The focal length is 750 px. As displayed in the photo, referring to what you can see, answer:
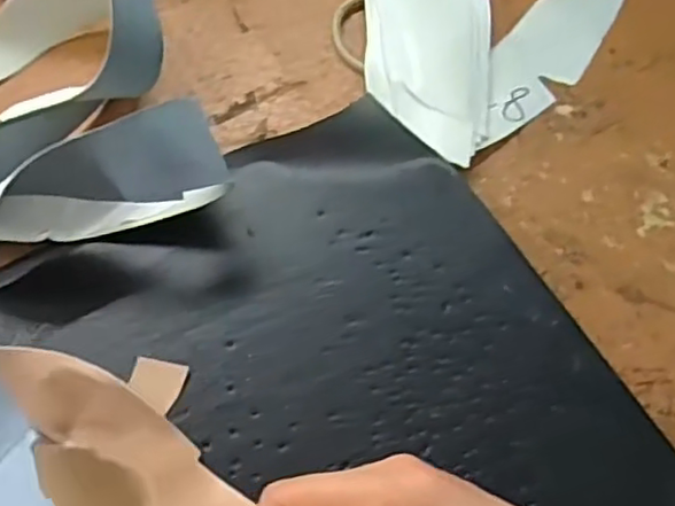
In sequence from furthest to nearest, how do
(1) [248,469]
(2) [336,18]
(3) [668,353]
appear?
(2) [336,18]
(3) [668,353]
(1) [248,469]

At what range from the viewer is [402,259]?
41.6 centimetres

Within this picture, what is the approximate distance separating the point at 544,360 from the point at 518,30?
0.24 meters

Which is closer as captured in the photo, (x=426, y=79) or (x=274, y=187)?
(x=274, y=187)

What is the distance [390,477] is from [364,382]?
13.2 centimetres

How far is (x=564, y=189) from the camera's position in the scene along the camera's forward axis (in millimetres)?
466

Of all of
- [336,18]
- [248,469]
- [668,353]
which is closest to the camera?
[248,469]

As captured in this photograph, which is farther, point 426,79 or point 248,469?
point 426,79

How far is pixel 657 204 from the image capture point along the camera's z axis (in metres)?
0.46

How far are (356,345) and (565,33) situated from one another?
0.888 ft

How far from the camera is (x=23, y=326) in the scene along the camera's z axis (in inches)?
15.02

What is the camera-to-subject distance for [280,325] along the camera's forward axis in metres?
0.40

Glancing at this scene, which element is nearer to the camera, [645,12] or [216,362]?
[216,362]

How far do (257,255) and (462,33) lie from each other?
0.21m

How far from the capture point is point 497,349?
39.3 cm

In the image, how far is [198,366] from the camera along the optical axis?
38.2 cm

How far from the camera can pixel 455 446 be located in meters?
0.37

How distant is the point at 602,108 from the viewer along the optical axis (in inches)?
19.51

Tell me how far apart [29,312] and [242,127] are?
0.18 metres

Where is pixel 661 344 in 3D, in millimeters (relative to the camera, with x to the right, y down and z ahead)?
(177, 51, 422)

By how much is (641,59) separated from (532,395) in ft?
0.84

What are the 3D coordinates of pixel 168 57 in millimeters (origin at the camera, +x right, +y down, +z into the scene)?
(-114, -131, 502)

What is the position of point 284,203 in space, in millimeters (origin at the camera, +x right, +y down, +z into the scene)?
(-31, -28, 429)
